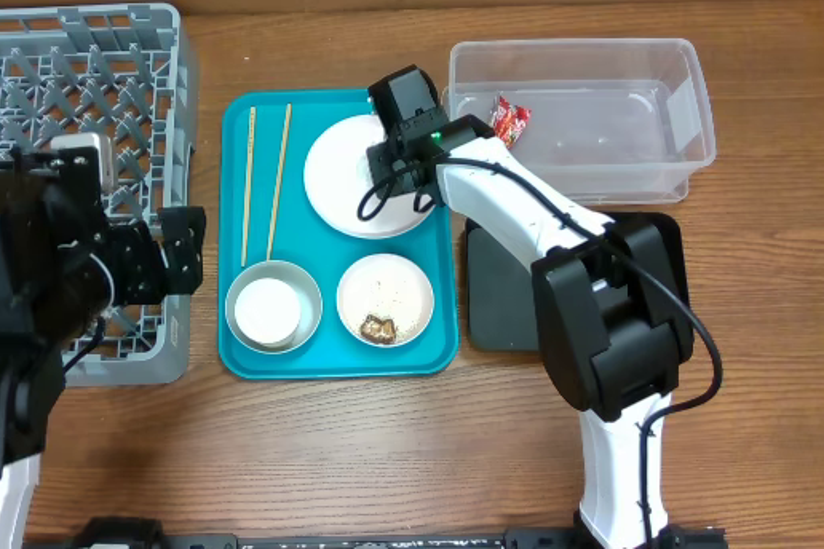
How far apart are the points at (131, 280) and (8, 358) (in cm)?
15.3
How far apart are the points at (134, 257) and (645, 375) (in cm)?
38.4
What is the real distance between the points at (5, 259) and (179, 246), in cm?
15.1
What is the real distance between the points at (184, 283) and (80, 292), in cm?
8.7
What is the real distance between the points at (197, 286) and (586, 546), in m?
0.455
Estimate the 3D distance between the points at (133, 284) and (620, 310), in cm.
36.5
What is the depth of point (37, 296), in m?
0.466
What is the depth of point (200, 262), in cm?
57.4
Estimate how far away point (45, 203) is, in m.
0.438
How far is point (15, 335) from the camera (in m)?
0.433
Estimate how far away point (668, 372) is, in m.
0.540
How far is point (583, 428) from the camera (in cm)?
61.2
